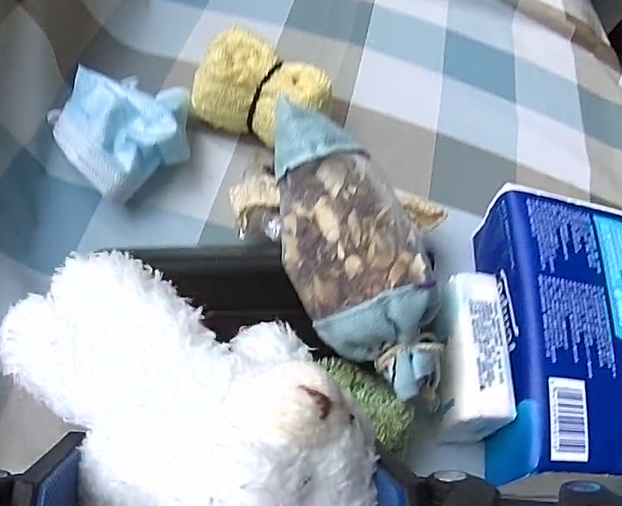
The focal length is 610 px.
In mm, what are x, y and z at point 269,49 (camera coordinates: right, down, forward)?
(-23, -122, 354)

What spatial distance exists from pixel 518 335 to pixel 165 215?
0.20 metres

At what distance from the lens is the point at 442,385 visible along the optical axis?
280 mm

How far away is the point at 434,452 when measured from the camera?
0.955 feet

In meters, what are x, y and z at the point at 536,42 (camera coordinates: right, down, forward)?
(0.198, -0.182, 0.486)

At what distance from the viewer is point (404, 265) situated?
243 millimetres

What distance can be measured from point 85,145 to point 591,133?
1.205 feet

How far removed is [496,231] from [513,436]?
0.366 feet

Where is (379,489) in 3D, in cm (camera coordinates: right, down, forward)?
(1.5, 4.7, 11.7)

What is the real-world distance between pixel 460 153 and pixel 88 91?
236 millimetres

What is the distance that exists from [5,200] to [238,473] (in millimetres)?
256

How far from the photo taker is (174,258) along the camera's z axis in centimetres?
26.1

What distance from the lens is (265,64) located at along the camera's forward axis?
34.8 cm

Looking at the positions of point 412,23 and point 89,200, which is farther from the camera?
point 412,23

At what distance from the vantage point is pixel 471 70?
445 mm

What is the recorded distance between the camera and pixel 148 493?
0.11m

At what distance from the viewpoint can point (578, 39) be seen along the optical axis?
50.3 cm

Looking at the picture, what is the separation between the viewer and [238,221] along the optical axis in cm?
30.6

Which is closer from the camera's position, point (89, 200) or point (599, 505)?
point (599, 505)

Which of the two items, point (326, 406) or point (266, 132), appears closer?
point (326, 406)

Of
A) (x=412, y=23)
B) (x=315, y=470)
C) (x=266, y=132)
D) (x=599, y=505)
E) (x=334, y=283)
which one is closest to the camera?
(x=599, y=505)

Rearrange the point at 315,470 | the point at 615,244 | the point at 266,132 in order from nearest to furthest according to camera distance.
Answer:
the point at 315,470 → the point at 615,244 → the point at 266,132

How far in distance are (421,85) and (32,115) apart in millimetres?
261
